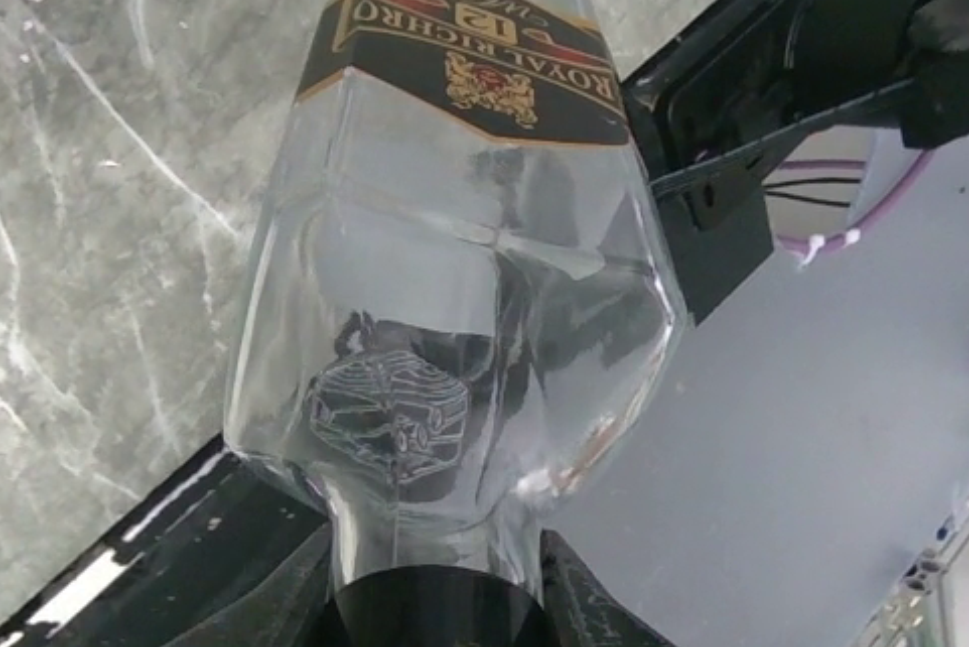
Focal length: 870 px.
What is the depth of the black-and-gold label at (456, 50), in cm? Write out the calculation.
Physical span ≈ 5.5 cm
Endpoints: (319, 24), (618, 81)
Apparent span = √((618 - 319)² + (81 - 24)²) = 304 px
Depth = focal length · physical span / apparent span = 870 · 5.5 / 304 = 15.7 cm
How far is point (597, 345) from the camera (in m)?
0.129
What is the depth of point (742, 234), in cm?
43.0
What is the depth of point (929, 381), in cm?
62.3
